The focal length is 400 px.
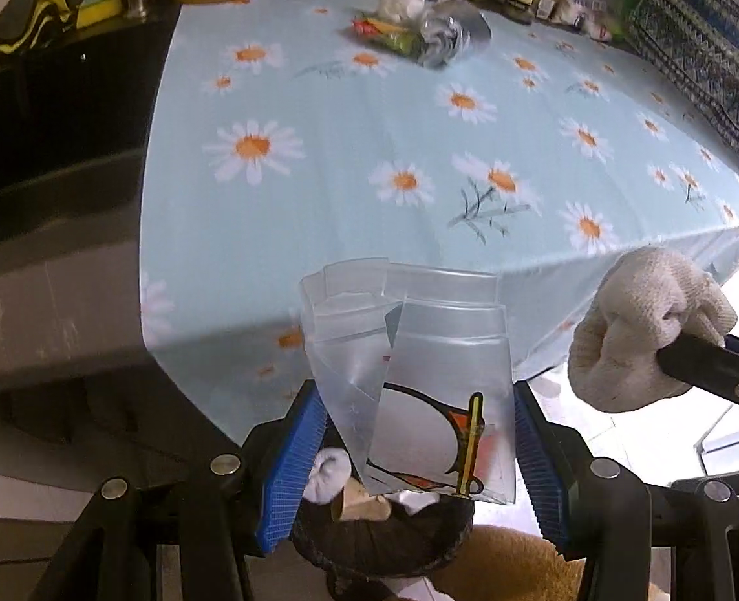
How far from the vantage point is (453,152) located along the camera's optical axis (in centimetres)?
27.2

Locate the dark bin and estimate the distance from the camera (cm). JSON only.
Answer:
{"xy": [385, 537], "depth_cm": 50.0}

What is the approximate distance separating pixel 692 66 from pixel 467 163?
693 millimetres

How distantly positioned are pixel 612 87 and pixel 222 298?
1.836 feet

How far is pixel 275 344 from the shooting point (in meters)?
0.218

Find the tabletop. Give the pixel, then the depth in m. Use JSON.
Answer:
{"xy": [353, 182], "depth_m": 0.241}

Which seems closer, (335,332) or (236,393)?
(335,332)

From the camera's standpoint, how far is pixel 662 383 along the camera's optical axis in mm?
130

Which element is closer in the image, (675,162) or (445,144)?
(445,144)

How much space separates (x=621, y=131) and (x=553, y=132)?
0.129m

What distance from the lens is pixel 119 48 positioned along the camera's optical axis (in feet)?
1.086

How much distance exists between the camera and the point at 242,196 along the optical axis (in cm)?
22.2

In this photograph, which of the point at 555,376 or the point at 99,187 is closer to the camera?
the point at 99,187

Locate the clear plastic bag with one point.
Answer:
(417, 376)

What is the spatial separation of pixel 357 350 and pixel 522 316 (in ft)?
0.873

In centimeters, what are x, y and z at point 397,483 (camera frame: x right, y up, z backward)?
(0.7, -5.3, -10.7)

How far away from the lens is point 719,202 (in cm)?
35.0

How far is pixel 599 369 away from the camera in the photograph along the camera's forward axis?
128 millimetres

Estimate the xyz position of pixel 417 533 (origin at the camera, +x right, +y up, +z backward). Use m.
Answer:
(0.060, -0.338, -0.506)

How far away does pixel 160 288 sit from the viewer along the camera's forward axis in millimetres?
186
